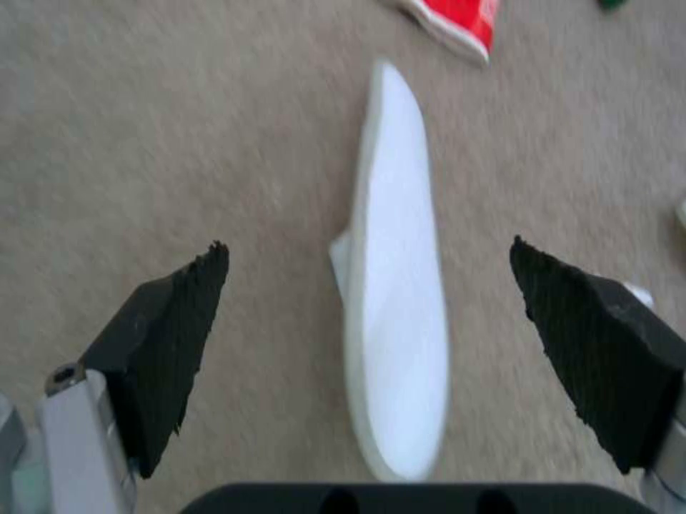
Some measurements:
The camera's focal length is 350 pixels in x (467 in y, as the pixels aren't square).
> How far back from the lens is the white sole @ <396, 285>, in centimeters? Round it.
approx. 23 cm
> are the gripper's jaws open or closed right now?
open
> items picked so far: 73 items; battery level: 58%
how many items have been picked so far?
73 items
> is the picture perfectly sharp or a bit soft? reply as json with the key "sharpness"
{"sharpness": "a bit soft"}
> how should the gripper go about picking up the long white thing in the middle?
close gently across its narrow width
